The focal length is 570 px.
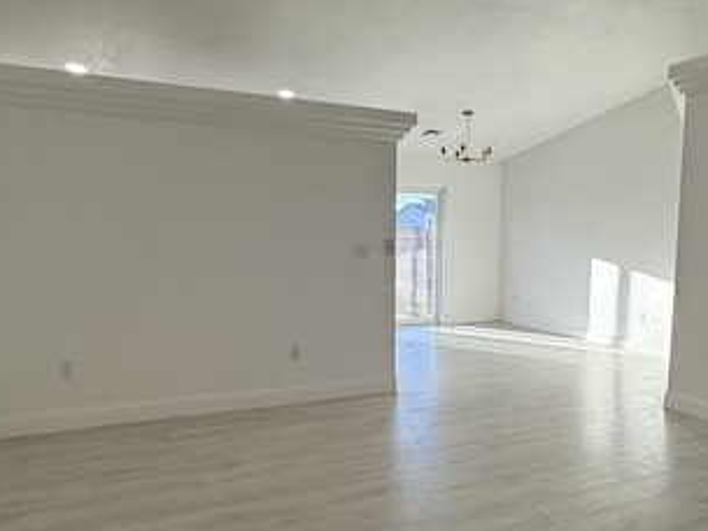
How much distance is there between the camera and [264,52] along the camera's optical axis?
17.0ft

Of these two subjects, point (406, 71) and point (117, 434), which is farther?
point (406, 71)

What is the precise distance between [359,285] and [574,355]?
3108mm

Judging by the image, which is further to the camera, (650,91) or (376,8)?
(650,91)

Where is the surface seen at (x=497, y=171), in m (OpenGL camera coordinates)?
(2.40, 1.50, -9.15)

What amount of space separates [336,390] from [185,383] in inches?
44.5

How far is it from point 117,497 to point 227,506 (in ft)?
1.84

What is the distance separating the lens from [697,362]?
3.83 metres

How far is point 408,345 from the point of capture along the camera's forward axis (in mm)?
6929

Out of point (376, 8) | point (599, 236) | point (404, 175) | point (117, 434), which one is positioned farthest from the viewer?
point (404, 175)

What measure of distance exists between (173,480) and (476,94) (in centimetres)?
506

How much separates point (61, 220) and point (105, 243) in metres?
0.28

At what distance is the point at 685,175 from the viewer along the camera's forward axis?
3.96m

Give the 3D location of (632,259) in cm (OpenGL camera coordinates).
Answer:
(350, 6, -673)

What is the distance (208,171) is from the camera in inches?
165

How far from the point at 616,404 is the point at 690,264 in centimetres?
121

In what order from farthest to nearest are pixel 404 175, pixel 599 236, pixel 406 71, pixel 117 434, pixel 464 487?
pixel 404 175 → pixel 599 236 → pixel 406 71 → pixel 117 434 → pixel 464 487

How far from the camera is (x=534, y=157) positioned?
841 centimetres

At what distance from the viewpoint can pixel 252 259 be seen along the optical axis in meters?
4.33

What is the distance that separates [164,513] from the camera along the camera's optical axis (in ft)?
8.64

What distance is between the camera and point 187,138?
412 centimetres

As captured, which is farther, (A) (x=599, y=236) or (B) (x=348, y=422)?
(A) (x=599, y=236)

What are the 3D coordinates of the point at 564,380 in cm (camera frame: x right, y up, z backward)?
(198, -108, -502)
